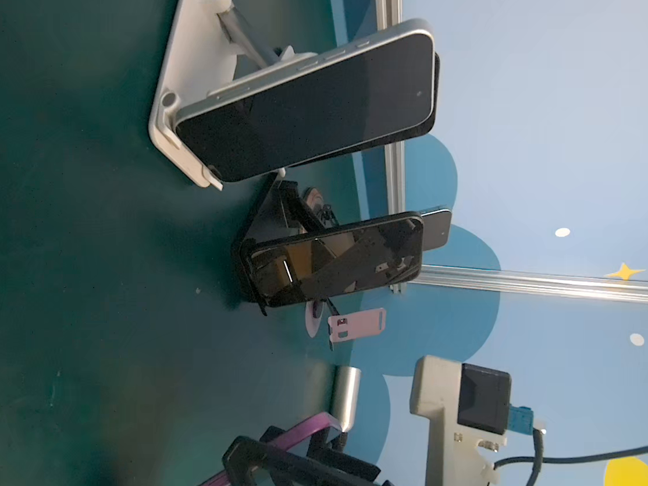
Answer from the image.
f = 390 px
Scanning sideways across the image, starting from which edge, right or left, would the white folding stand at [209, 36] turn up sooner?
left

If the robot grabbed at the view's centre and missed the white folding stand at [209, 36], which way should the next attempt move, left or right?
left

